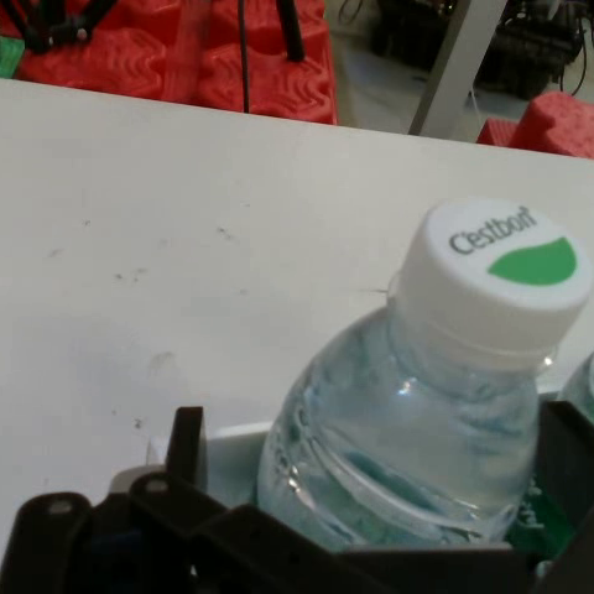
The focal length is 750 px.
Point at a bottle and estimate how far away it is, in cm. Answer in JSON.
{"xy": [401, 438], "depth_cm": 15.1}
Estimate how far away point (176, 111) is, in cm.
49.9
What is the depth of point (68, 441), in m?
0.312
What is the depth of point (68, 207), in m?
0.415
